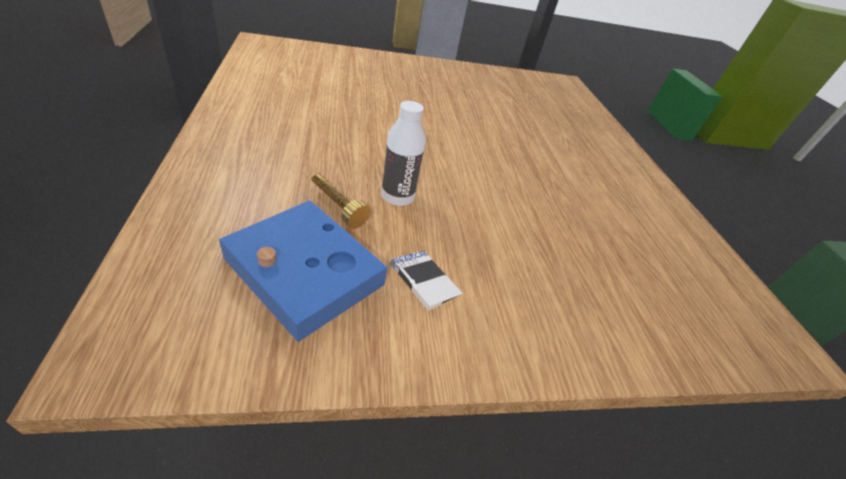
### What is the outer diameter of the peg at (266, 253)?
~1.9 cm.

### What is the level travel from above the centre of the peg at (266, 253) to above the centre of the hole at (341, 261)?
~8.0 cm.

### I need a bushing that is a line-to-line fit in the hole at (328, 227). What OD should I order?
~1.5 cm.

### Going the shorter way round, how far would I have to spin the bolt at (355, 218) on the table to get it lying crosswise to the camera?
~46°.

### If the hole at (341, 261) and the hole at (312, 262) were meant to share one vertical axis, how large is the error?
~3.2 cm.

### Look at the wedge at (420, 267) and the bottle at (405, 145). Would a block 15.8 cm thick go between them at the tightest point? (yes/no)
No.

